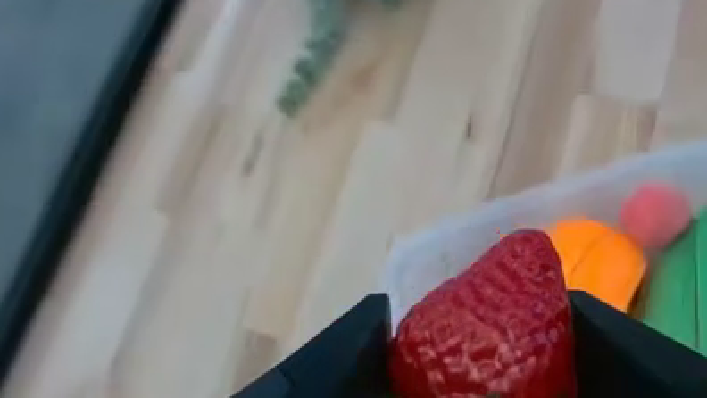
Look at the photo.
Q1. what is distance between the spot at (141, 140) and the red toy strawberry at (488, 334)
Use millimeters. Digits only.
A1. 448

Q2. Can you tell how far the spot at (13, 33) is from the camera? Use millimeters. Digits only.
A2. 2306

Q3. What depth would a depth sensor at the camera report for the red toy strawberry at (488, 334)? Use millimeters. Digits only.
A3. 86

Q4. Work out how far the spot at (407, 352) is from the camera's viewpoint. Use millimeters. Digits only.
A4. 90

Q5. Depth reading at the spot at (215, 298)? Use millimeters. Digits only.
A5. 389

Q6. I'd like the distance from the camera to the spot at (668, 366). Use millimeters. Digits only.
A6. 69

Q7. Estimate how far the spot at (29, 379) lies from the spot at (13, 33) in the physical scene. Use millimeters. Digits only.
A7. 2246

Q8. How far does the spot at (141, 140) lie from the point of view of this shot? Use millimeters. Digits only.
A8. 487

